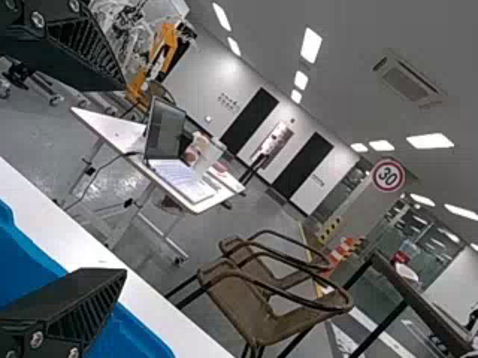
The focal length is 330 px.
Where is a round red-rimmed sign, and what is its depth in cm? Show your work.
Pixel: (389, 173)
Opposite edges: (372, 176), (404, 176)
Apparent size = 404 - 372 = 32 px
True size ≈ 44.6 cm
Depth = focal length · true size / apparent size = 330 · 44.6 / 32 = 459.9 cm
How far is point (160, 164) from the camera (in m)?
1.25
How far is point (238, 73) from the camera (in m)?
7.92
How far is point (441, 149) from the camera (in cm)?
496.6
